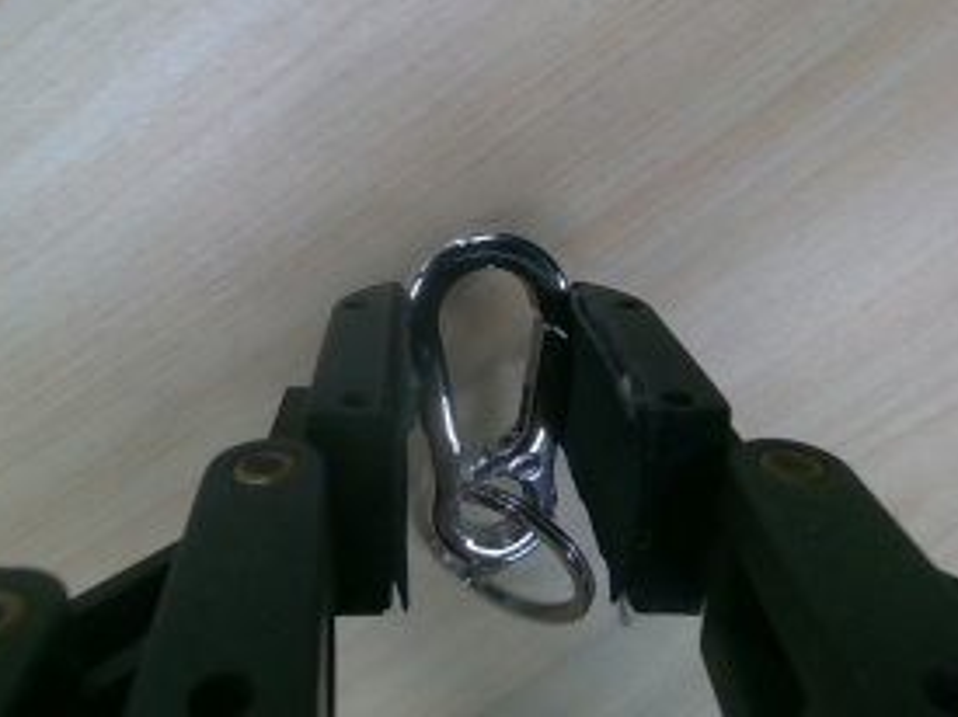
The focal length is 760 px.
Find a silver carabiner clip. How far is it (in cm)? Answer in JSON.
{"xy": [482, 548], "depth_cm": 9.9}
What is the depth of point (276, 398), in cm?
11.9
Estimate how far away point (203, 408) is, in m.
0.119
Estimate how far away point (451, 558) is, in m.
0.101
